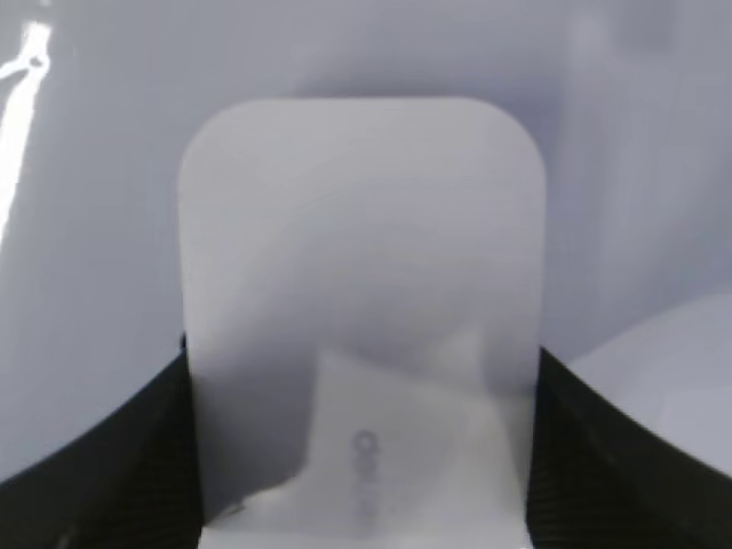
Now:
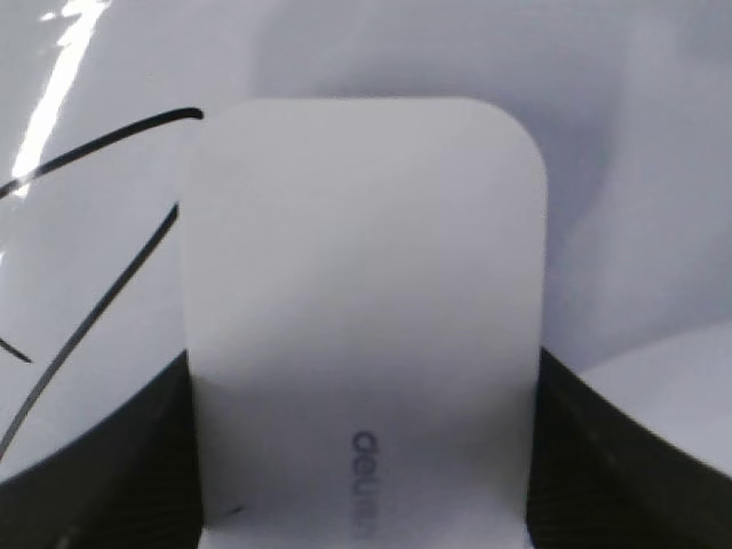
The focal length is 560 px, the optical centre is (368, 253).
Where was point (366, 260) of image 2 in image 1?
out of view
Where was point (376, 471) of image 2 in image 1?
moved
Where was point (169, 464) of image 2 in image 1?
on the gripper
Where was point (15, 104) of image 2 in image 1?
out of view
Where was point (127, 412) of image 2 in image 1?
on the gripper
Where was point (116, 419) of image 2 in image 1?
on the gripper
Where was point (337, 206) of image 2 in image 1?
out of view
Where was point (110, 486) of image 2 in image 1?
on the gripper
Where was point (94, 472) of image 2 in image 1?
on the gripper
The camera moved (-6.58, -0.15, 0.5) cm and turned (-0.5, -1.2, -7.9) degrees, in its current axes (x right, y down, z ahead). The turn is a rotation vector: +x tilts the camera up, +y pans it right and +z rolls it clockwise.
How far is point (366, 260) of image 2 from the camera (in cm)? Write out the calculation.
Match in image 1: out of view, so can't triangulate
Depth by eye ≈ 9.4 cm
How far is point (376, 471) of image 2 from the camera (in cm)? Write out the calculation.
Match in image 1: it moved, so can't triangulate
Depth by eye ≈ 10.1 cm
